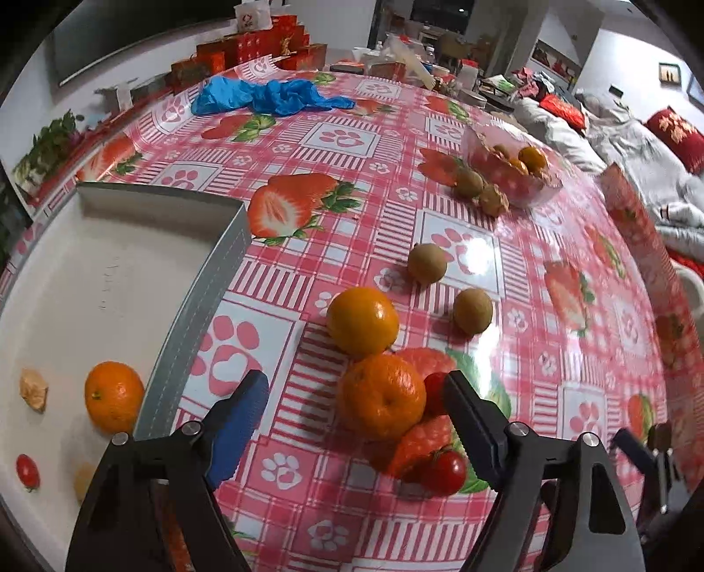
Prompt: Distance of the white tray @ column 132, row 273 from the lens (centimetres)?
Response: 14.0 centimetres.

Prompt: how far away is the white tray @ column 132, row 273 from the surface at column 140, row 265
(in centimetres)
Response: 0.8 centimetres.

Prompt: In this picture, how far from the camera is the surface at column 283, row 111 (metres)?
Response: 0.273 metres.

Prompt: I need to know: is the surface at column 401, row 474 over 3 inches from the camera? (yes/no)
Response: Yes.

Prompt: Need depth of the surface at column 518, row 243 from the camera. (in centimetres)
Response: 21.3 centimetres.

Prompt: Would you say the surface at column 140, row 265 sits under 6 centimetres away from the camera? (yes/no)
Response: No.

